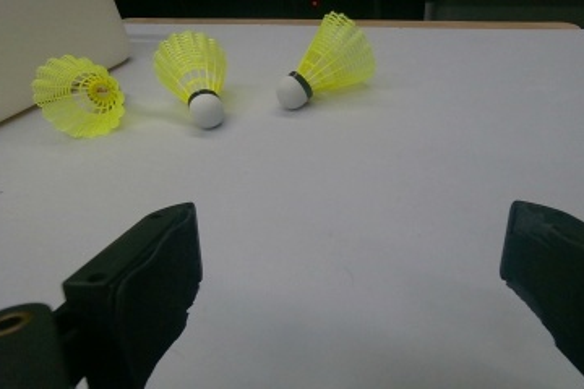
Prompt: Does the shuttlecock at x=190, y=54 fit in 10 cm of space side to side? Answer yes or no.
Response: yes

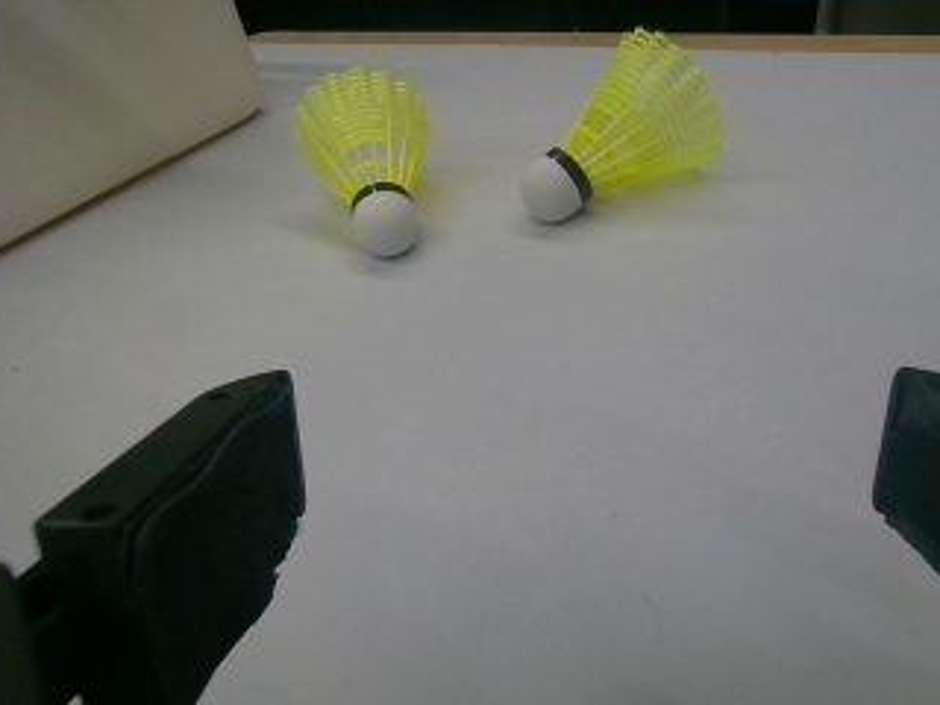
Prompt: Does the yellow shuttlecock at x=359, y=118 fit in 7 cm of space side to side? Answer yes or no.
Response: yes

